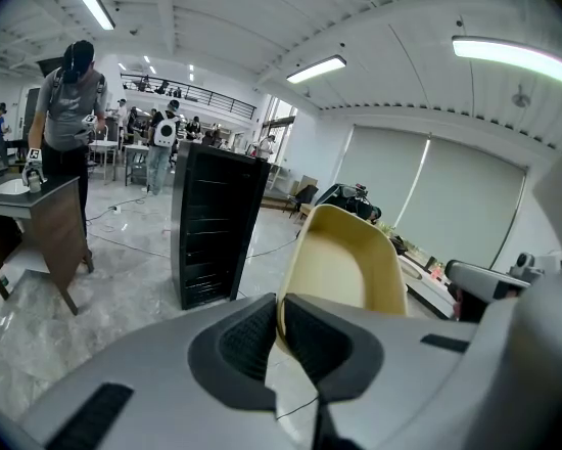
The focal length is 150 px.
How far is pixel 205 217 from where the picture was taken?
0.796 metres

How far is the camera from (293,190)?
14.492ft

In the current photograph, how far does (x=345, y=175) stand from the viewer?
338.3 centimetres

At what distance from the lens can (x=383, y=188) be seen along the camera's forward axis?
271.8cm

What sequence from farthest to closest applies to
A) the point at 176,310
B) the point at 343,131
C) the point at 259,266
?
the point at 343,131 > the point at 259,266 > the point at 176,310

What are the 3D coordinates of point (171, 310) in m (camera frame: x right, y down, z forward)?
(-0.759, 0.605, 0.857)

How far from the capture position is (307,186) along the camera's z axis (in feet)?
11.760

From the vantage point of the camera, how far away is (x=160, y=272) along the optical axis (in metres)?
1.079

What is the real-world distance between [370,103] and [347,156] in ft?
4.197

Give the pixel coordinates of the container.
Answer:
(350,261)

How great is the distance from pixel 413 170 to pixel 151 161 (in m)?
4.644

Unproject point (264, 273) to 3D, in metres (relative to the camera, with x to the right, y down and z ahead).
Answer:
(-0.179, 0.525, 1.616)

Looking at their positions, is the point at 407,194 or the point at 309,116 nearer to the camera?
the point at 407,194

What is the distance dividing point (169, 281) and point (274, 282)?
0.976 m

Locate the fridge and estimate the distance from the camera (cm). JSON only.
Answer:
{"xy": [213, 225], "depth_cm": 84.3}

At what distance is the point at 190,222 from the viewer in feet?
2.412

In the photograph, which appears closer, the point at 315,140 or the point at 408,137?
the point at 408,137

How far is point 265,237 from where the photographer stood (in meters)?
2.378

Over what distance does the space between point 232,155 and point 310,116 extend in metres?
4.200
